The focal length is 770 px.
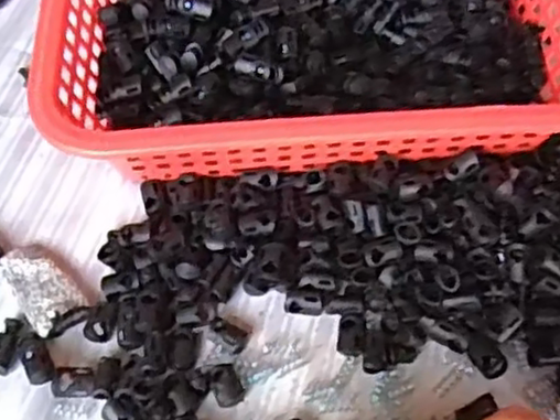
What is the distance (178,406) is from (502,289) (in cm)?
16.9

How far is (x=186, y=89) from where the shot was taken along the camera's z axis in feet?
1.34

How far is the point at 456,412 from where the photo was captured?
36.9cm

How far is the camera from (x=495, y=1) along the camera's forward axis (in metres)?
0.44

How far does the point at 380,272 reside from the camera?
1.303 ft

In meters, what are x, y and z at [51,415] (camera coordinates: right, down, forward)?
(-0.108, 0.097, 0.375)

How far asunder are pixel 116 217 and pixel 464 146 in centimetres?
19.5

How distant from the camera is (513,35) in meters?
0.43

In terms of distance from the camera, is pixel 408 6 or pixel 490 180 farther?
pixel 408 6

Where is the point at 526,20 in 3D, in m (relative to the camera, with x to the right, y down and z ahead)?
(0.149, -0.115, 0.453)

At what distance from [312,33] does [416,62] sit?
0.200 ft

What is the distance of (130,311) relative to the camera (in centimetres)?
39.7

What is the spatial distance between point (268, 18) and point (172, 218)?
124 mm

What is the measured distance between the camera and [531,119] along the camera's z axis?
0.38 m

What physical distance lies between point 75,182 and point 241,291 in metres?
0.12

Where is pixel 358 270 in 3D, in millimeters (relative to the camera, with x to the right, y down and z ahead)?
(41, 31, 396)

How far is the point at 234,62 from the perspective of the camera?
412mm

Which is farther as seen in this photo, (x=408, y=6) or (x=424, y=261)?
(x=408, y=6)

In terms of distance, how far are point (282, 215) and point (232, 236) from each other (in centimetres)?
3.2

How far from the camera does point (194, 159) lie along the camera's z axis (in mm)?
412
